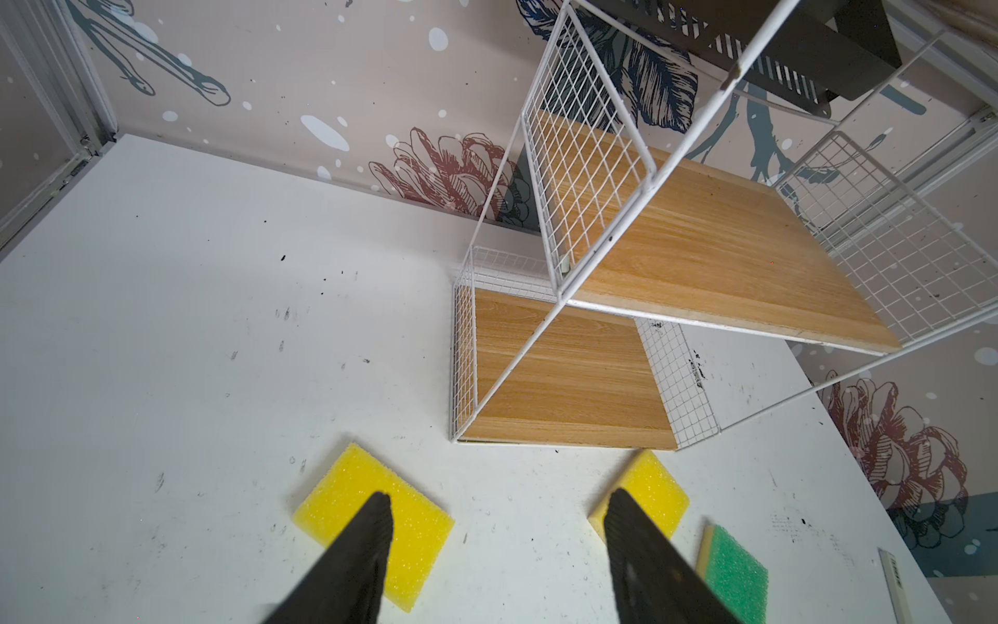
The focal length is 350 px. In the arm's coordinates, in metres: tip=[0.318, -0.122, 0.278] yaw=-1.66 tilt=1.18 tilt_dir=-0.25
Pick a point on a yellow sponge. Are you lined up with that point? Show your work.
Yellow sponge: pixel (358, 475)
Spot straight below the gripper: (381, 578)
Error right in the image ≈ -0.034 m
Error up in the image ≈ 0.065 m
Image right, in the arm's axes = (cos(yaw), sin(yaw)) = (cos(-1.66), sin(-1.66)) = (-0.089, -0.996)
Image up, in the arm's axes = (-sin(yaw), cos(yaw)) = (0.996, -0.089)
Move = error right × image right + error up × image up = -0.034 × (-0.089, -0.996) + 0.065 × (0.996, -0.089) = (0.068, 0.028) m
New position = tip + move = (0.318, -0.122) + (0.068, 0.028) = (0.386, -0.094) m
Length of the move = √(0.068² + 0.028²) = 0.074 m
Lined up (within 0.02 m)? 0.074 ≥ 0.02, so no
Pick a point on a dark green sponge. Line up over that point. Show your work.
Dark green sponge: pixel (736, 577)
Spot straight below the gripper: (381, 578)
Error right in the image ≈ 0.366 m
Error up in the image ≈ 0.002 m
Image right, in the arm's axes = (cos(yaw), sin(yaw)) = (cos(-1.66), sin(-1.66)) = (-0.089, -0.996)
Image up, in the arm's axes = (-sin(yaw), cos(yaw)) = (0.996, -0.089)
Move = error right × image right + error up × image up = 0.366 × (-0.089, -0.996) + 0.002 × (0.996, -0.089) = (-0.031, -0.365) m
New position = tip + move = (0.318, -0.122) + (-0.031, -0.365) = (0.287, -0.487) m
Length of the move = √((-0.031)² + (-0.365)²) = 0.366 m
Lined up before moving (within 0.02 m)? 0.366 ≥ 0.02, so no
